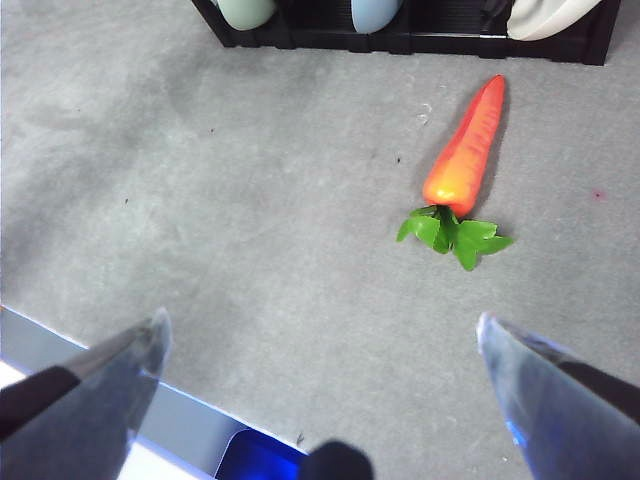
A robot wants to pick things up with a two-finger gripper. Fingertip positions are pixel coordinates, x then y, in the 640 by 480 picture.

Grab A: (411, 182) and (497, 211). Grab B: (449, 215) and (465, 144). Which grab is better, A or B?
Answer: A

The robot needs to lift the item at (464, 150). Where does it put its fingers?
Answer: [[434, 152], [502, 173]]

